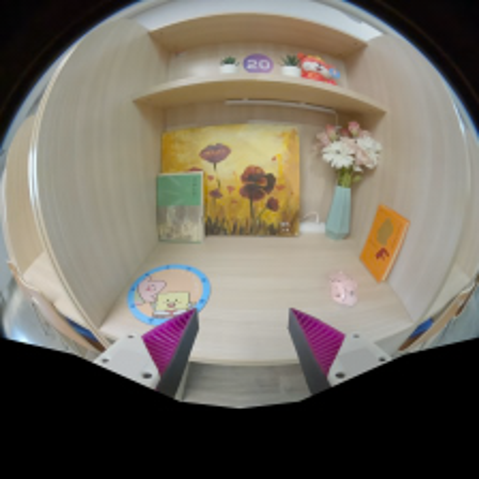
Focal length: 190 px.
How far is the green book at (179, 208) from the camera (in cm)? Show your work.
Actual span ≈ 22.9 cm
Endpoints: (178, 174), (181, 241)
Span in the image = √((181 - 178)² + (241 - 174)²) = 67 px
Distance = focal length · actual span / span in the image = 190 · 22.9 / 67 = 64.9 cm
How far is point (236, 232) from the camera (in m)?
0.663
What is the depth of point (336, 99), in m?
0.383
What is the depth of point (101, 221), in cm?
33.4
